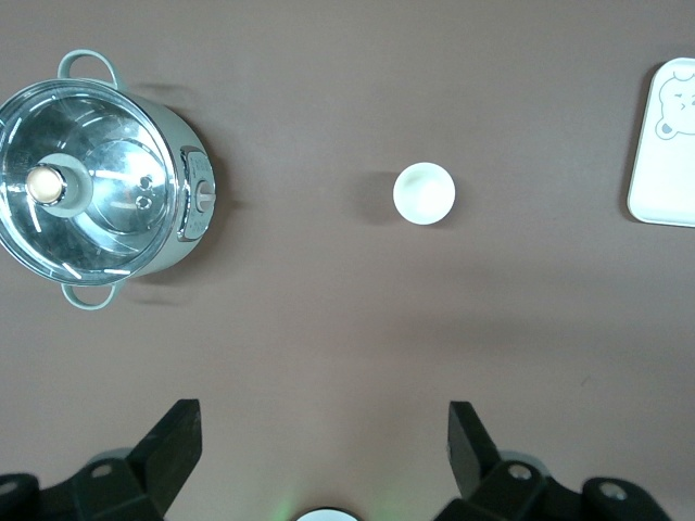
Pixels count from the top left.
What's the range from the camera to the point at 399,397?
around 26.1 in
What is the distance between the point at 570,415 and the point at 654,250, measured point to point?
around 11.0 in
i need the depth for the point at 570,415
around 25.8 in
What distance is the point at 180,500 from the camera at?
around 27.8 in
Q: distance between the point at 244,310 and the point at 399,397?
around 10.9 in
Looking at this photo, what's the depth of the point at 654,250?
around 24.1 in
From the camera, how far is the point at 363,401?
around 26.2 in
